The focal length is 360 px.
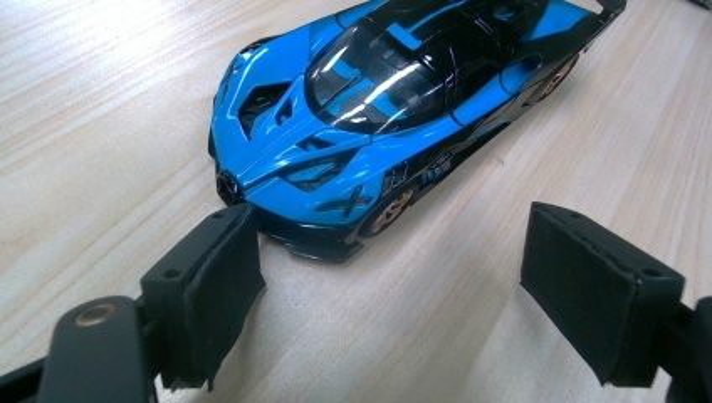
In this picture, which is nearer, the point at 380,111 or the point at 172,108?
the point at 380,111

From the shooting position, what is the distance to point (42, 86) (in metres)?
0.13

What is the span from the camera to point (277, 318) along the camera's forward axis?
0.10 meters

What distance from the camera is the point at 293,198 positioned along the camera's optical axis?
0.312 feet

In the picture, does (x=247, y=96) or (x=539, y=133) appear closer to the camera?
(x=247, y=96)

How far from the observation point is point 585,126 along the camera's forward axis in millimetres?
143

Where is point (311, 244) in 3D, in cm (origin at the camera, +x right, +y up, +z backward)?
(-1.2, -1.2, -9.9)

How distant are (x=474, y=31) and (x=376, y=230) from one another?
6.9cm

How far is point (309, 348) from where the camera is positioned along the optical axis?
95mm

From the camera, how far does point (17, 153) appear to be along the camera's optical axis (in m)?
0.11

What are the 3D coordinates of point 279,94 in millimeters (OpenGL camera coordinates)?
(-22, 31, -107)

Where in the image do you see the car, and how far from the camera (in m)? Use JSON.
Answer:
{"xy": [378, 108], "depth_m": 0.103}

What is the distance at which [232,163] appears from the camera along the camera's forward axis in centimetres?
10.0

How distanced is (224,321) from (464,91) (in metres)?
0.09

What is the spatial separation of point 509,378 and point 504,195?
5.7cm

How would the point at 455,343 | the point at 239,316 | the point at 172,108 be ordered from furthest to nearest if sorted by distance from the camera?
the point at 172,108
the point at 455,343
the point at 239,316

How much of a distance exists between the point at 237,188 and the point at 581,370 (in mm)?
107

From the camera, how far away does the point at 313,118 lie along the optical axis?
0.10 m
